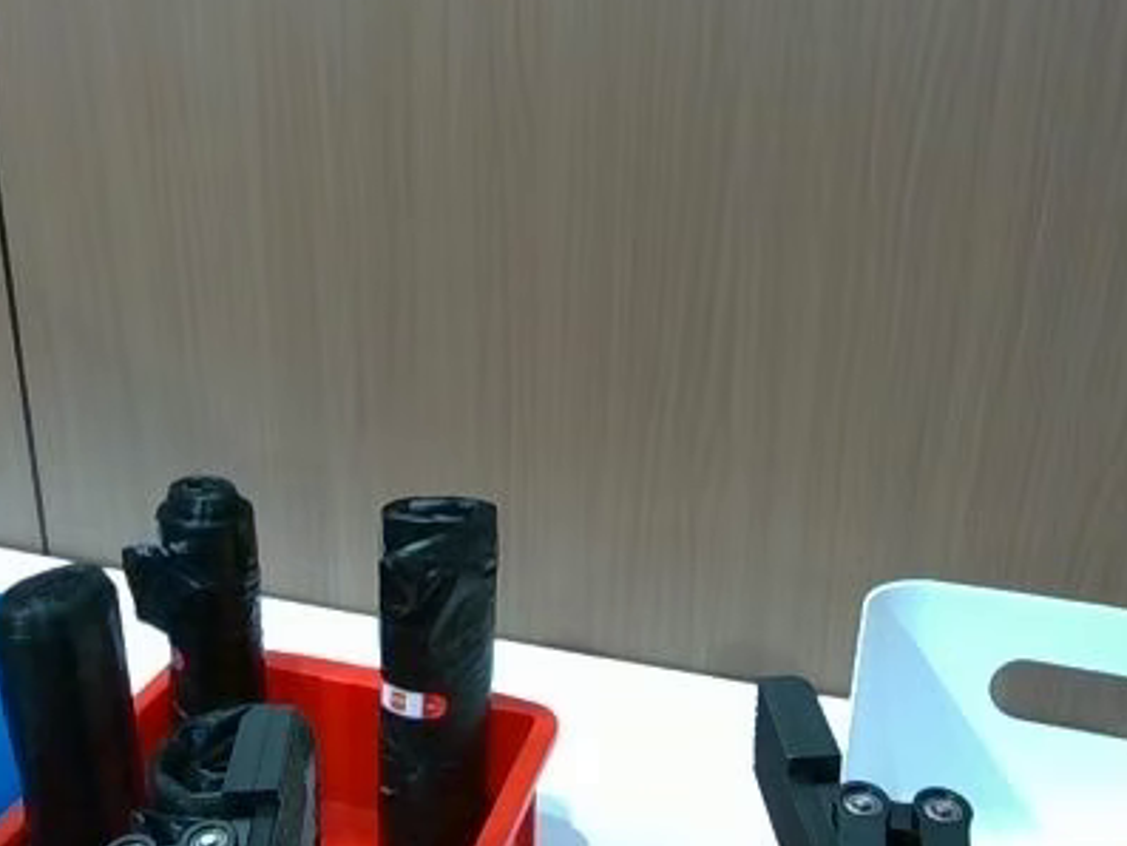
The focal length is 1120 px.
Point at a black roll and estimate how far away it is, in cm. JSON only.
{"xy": [435, 572], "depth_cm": 41.6}
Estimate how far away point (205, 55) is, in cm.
60.0
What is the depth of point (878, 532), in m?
0.565
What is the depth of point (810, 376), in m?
0.552
